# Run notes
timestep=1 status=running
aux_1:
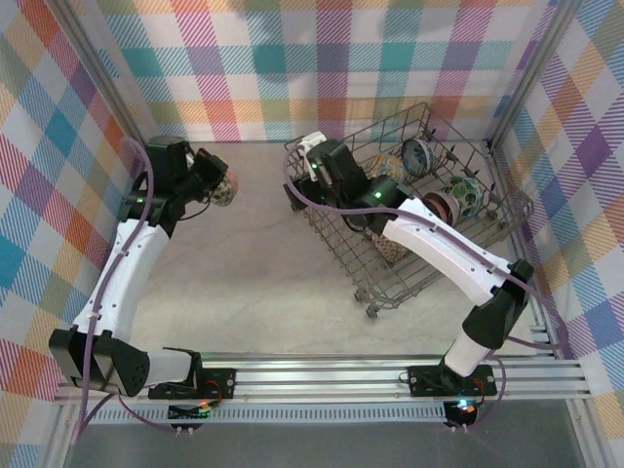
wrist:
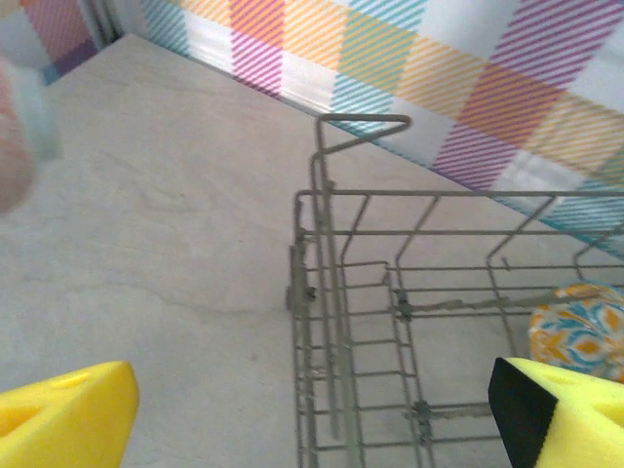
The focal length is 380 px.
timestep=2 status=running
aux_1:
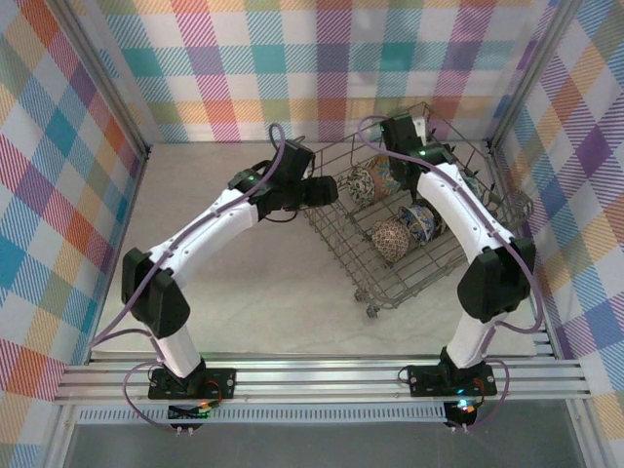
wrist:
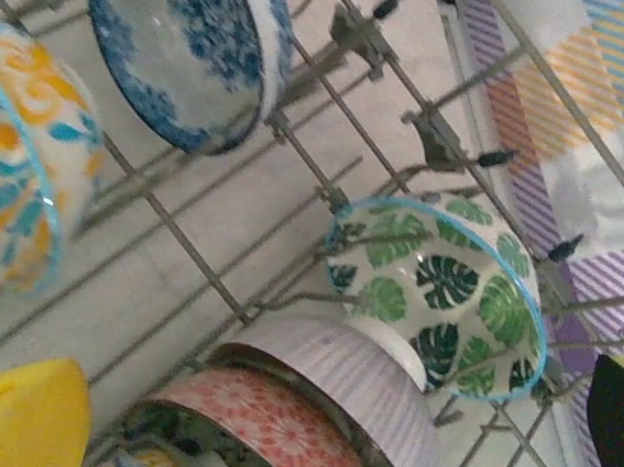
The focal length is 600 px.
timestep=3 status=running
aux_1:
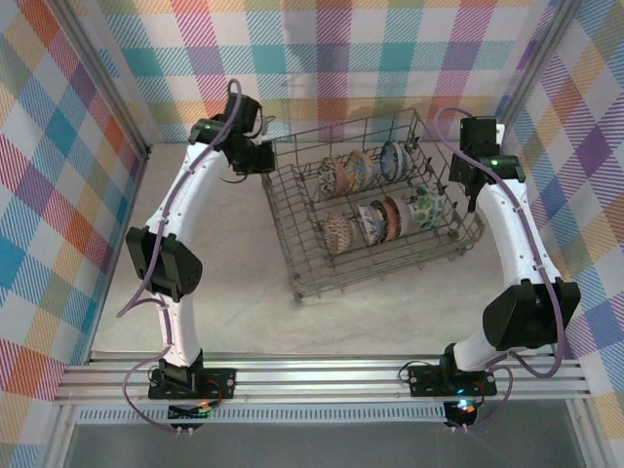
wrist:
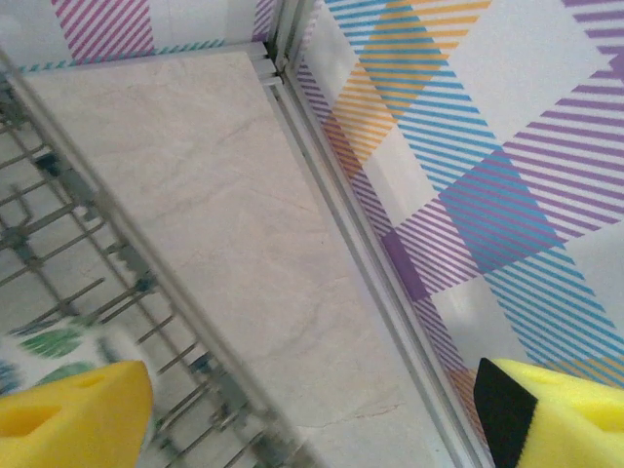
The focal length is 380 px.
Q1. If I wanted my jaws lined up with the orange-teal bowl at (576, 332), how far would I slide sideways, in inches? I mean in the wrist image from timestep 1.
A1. 10.8 inches right

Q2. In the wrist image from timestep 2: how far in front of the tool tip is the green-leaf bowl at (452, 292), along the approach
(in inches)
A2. 8.2 inches

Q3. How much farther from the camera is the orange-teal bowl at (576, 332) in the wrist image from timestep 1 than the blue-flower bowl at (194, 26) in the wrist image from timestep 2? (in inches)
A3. 2.8 inches

